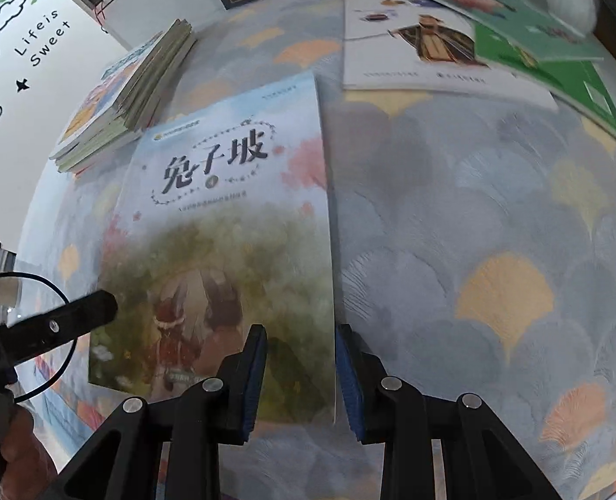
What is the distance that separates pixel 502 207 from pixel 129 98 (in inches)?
12.43

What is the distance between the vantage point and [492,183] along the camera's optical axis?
0.390ft

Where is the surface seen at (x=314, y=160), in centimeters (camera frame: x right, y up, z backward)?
(0.4, 5.3, -15.3)

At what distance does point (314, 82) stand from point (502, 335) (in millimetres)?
202

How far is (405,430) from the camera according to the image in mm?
55

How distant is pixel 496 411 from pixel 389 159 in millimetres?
144

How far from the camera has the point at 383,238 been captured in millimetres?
129

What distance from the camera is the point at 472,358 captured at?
101mm

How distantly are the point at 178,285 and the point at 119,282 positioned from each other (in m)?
0.068

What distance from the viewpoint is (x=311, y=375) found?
12.0cm

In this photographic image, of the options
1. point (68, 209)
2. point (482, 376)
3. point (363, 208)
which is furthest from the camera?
point (68, 209)

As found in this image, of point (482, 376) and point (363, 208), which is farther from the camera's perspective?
point (363, 208)

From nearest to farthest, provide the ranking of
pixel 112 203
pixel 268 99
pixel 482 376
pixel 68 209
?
pixel 482 376 → pixel 268 99 → pixel 112 203 → pixel 68 209

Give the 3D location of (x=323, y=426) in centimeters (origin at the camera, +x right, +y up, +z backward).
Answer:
(0.9, -8.5, -11.0)

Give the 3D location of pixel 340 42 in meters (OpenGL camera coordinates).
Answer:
(0.030, 0.182, -0.184)

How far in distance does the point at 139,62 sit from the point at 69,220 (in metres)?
0.211

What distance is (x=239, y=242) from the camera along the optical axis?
0.484 ft

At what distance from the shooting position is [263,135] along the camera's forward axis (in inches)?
6.72

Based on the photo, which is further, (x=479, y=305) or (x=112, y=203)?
(x=112, y=203)

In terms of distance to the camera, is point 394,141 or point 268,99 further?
point 268,99

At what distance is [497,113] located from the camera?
127 millimetres

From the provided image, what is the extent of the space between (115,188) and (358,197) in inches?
9.19

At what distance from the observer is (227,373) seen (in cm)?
8.2
